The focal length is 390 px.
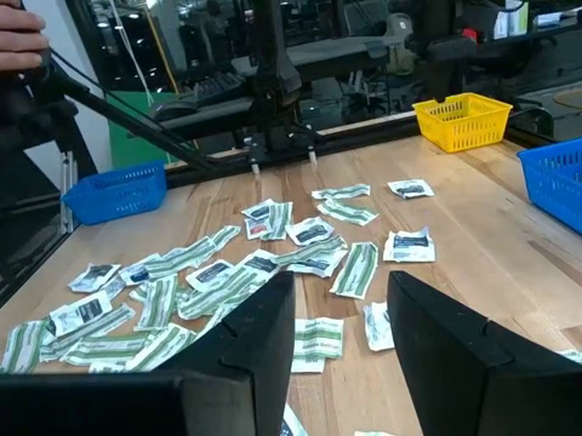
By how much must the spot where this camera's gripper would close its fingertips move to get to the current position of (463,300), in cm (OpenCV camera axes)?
(12.7, 4.9, 20.7)

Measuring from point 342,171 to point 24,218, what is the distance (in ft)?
1.955

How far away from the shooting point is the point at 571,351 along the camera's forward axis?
0.251 meters

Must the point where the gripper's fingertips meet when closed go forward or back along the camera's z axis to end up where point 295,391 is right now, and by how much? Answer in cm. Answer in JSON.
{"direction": "forward", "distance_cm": 16.4}

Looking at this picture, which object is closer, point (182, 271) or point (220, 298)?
point (220, 298)

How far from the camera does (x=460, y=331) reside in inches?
2.68

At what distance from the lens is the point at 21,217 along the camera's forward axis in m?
0.749

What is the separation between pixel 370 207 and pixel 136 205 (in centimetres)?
38.7

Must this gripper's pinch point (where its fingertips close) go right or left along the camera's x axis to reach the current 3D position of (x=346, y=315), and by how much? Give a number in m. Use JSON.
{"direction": "right", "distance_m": 0.032}

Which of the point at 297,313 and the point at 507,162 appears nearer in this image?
the point at 297,313

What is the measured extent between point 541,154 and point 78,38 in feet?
11.540

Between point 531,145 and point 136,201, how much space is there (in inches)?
24.42

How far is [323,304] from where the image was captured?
0.351 metres

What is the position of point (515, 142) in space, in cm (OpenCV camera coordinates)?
(34.9, -11.7, 59.2)

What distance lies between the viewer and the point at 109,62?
344.6 cm

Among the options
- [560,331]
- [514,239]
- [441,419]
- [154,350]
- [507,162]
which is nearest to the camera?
[441,419]

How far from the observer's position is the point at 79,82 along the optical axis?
0.654 meters

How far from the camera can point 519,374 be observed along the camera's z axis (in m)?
0.051

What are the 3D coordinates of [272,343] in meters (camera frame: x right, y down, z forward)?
(-0.003, 0.023, 0.071)

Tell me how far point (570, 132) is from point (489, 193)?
9.632 ft

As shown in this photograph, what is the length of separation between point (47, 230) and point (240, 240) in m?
0.365

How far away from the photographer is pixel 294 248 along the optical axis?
0.452 m

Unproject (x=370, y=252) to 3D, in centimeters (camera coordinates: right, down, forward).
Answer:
(8.4, 3.6, 40.9)

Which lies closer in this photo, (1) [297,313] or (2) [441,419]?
(2) [441,419]

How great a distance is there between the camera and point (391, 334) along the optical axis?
299 mm

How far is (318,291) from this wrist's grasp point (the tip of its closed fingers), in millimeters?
266

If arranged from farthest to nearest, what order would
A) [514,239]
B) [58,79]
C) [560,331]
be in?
[58,79], [514,239], [560,331]
